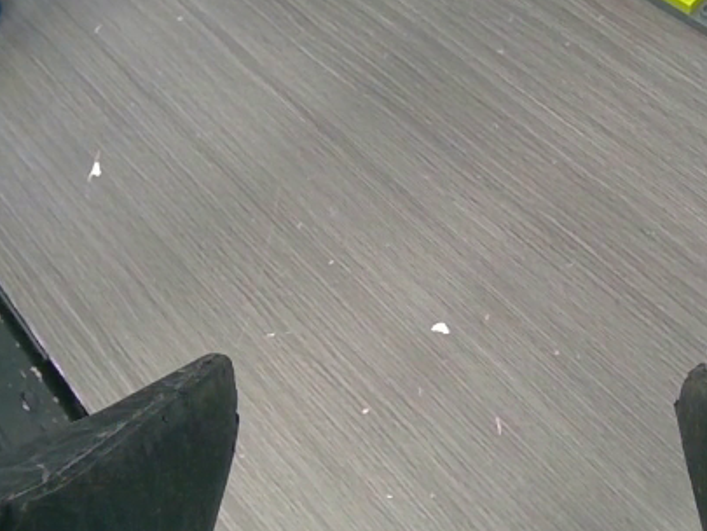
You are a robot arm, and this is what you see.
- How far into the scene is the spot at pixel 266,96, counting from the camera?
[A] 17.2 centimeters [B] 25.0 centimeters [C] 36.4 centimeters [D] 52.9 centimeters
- [D]
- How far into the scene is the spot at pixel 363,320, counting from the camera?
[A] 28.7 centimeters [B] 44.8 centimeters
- [B]
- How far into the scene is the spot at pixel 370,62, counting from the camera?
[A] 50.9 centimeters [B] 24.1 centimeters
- [A]
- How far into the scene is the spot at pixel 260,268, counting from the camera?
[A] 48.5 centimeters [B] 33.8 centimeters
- [A]
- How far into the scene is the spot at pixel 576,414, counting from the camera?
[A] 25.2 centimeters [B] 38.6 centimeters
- [B]
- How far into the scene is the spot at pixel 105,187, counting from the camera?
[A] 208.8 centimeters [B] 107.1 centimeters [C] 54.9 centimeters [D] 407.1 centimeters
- [C]
